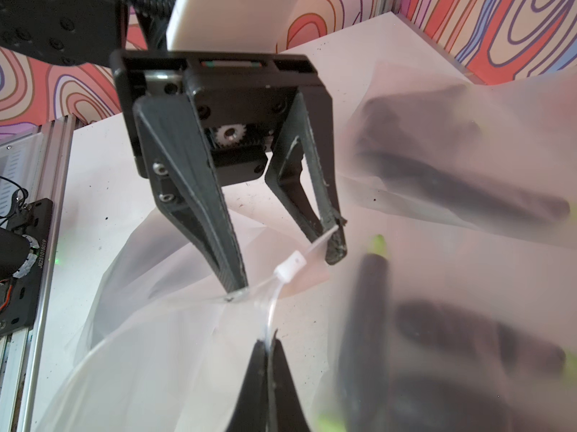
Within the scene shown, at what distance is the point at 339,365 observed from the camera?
254 millimetres

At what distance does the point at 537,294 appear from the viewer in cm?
27.0

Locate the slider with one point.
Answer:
[290, 266]

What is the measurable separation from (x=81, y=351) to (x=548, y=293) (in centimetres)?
52.2

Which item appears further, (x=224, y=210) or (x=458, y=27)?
(x=458, y=27)

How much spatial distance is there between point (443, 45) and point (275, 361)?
0.605 m

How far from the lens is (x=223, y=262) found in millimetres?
102

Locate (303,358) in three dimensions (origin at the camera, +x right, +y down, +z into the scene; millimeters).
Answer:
(14, 141, 258)

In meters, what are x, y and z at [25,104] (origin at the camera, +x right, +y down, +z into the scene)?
(-0.525, -0.208, 0.440)

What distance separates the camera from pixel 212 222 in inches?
3.81

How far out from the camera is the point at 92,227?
0.358m

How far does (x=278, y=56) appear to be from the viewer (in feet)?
0.433

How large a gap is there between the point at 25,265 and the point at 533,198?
0.669 metres

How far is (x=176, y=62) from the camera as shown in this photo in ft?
0.344

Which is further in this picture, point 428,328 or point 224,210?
point 428,328

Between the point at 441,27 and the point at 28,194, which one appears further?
the point at 441,27

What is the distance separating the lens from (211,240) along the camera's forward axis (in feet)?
0.336

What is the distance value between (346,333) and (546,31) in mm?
446
